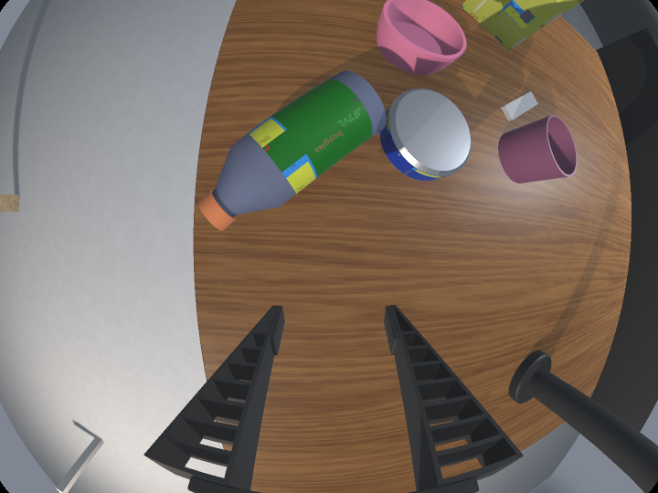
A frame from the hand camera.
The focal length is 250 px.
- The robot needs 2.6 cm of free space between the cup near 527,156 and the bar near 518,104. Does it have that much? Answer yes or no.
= no
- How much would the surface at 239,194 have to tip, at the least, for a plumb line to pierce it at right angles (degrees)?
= 36
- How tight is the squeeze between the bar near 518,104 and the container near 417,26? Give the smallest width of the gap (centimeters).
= 9.1
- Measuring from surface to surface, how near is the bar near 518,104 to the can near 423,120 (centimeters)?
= 10.4
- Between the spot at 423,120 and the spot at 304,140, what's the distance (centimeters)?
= 10.8
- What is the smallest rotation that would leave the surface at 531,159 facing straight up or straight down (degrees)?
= 90
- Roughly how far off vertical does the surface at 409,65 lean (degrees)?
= 10
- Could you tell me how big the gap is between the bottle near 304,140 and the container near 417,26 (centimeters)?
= 7.4
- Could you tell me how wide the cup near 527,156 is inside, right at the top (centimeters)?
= 6.2
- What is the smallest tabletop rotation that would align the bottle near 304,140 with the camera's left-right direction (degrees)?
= 39
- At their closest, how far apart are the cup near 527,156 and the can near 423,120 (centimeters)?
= 6.9
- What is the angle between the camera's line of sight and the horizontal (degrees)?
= 81
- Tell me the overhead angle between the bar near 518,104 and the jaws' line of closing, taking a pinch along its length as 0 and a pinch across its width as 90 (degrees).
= 33
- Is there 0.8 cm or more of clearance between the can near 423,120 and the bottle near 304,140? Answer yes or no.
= no
